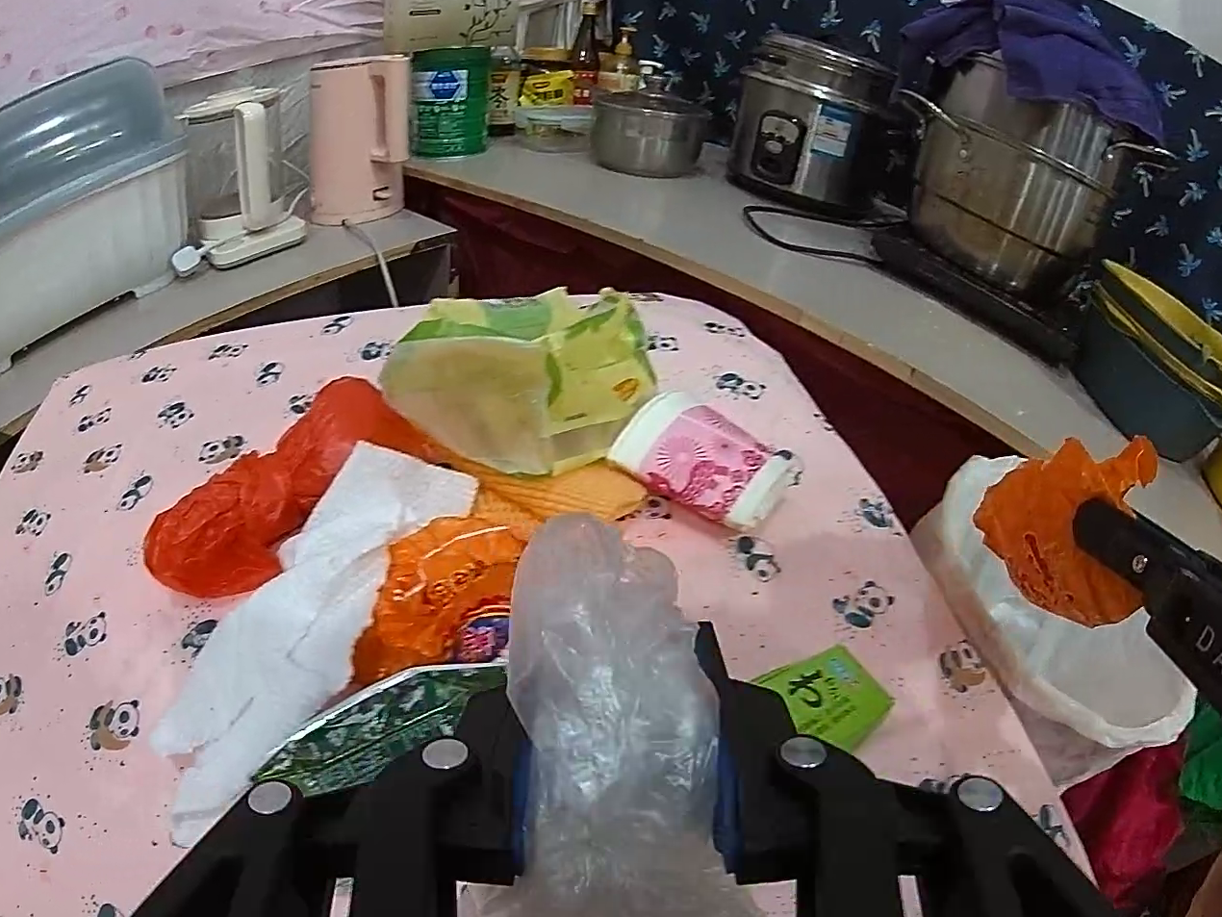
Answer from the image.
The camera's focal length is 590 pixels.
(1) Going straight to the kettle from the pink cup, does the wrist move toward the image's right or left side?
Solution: left
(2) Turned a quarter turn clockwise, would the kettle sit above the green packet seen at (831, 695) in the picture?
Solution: yes
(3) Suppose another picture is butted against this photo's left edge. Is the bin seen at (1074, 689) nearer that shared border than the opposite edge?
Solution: no
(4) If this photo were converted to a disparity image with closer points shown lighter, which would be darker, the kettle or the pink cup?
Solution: the kettle
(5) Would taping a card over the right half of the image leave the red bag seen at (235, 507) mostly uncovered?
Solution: yes
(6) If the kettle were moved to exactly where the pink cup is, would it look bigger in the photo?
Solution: yes
